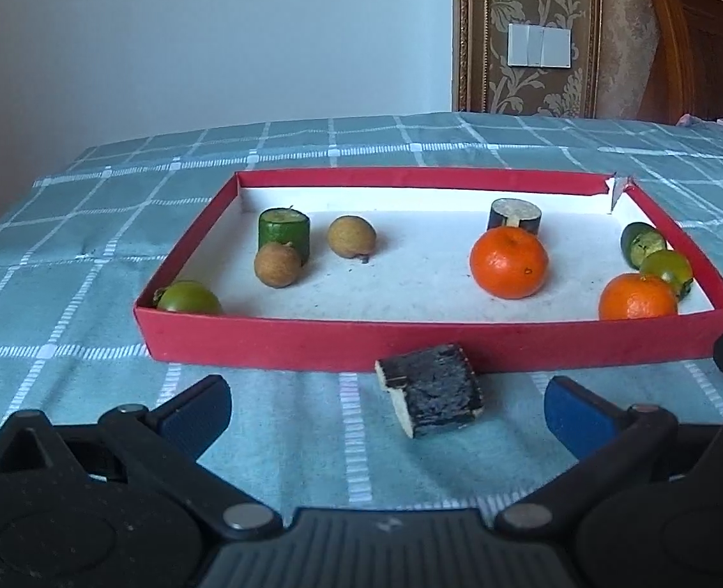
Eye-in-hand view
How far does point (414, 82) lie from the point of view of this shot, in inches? 34.8 inches.
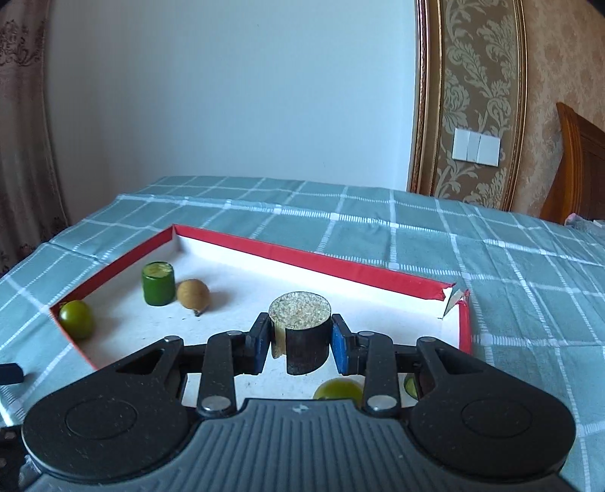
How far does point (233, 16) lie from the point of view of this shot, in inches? 22.4 inches.
